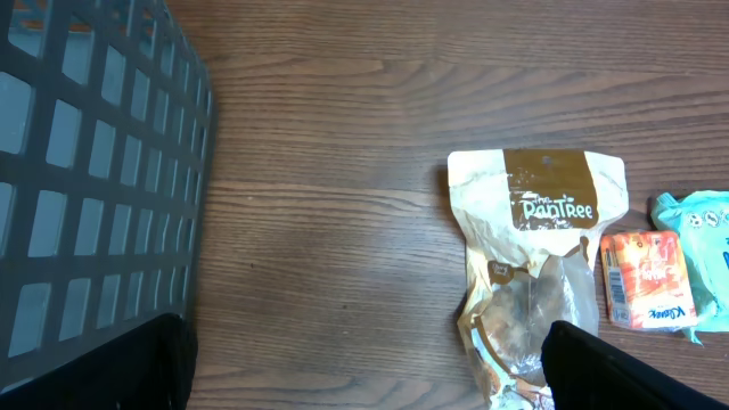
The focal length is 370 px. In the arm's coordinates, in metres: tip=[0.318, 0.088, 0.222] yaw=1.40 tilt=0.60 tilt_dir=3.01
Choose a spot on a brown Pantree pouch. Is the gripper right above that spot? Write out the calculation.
Brown Pantree pouch: pixel (538, 198)
Spot straight below the gripper: (372, 282)
Gap right in the picture: about 0.123 m
Gap up in the picture: about 0.066 m
Picture right, in the arm's axes = (cos(yaw), sin(yaw)) = (cos(1.40), sin(1.40)) = (0.170, 0.985)
Picture up, in the arm's axes = (-sin(yaw), cos(yaw)) = (-0.985, 0.170)
Move = gap right * picture right + gap up * picture up = 0.123 * (0.170, 0.985) + 0.066 * (-0.985, 0.170) = (-0.044, 0.132) m
Goal = tip + move = (0.318, 0.088) + (-0.044, 0.132) = (0.274, 0.220) m
Distance to move = sqrt((-0.044)^2 + 0.132^2) = 0.139 m
Lined up (within 0.02 m)? 0.139 >= 0.02, so no
